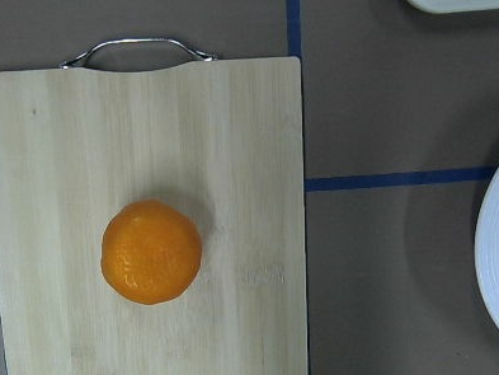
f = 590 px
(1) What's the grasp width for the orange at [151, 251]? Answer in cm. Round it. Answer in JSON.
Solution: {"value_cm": 7}
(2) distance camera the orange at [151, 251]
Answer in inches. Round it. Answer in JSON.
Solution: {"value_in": 15}
